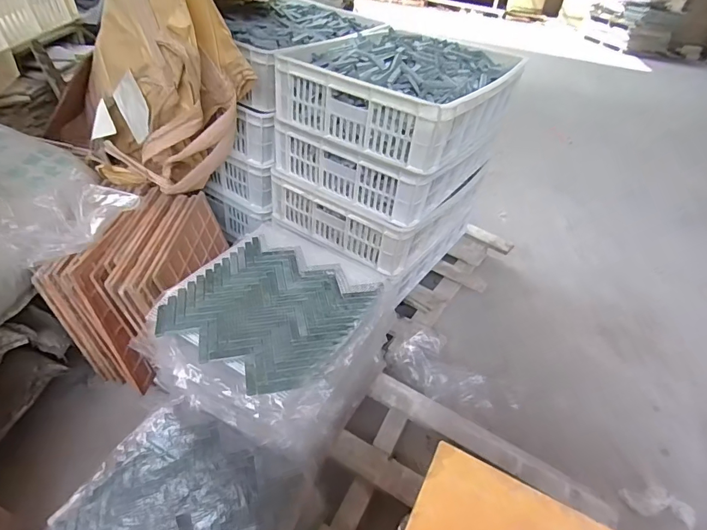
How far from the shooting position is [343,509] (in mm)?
815

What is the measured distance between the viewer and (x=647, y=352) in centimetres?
131.9

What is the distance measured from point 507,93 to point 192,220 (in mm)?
818

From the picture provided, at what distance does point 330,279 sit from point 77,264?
48.7 centimetres

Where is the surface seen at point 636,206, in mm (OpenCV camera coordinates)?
(1358, -282, 2077)

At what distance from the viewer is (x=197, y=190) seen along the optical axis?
3.591ft

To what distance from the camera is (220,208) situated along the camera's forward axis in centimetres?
130.9

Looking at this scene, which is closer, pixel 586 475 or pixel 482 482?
pixel 482 482

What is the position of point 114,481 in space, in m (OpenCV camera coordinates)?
(-0.394, 0.357, 0.714)

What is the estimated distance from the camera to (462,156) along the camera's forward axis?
99.0 centimetres

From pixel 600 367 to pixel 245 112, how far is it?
46.60 inches

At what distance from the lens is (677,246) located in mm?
1993

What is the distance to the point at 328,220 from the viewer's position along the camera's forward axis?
1079mm

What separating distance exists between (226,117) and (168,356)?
544 mm

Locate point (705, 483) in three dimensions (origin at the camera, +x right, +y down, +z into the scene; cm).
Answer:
(83.2, 51.7, 102.1)

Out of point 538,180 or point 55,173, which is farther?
point 538,180

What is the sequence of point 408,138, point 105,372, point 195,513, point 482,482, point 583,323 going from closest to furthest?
point 482,482
point 195,513
point 408,138
point 105,372
point 583,323

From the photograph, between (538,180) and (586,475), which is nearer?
(586,475)

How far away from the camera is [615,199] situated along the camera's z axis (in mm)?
2081

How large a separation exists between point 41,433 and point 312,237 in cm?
74.7

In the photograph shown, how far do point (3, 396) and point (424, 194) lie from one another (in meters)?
0.912

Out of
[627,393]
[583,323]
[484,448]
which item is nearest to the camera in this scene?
[484,448]

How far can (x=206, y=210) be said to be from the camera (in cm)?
110.2
